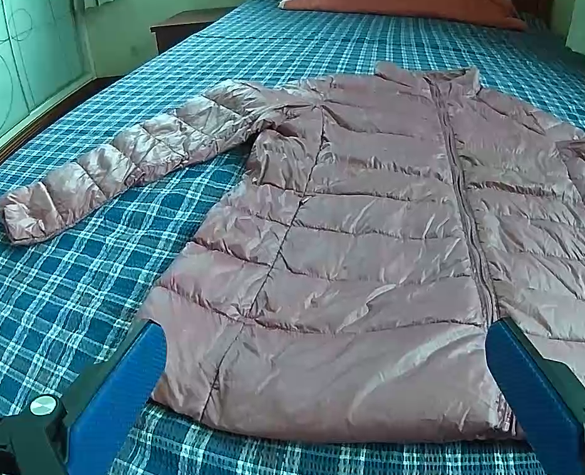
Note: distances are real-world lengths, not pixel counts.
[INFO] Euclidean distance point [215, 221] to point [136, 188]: 17.0 centimeters
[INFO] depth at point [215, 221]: 42.4 centimeters
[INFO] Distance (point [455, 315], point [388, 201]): 18.1 centimeters
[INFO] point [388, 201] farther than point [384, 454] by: 20.6 centimeters
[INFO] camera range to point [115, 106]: 75.8 centimeters
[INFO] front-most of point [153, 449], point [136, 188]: Point [153, 449]
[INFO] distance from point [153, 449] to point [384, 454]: 17.1 centimeters
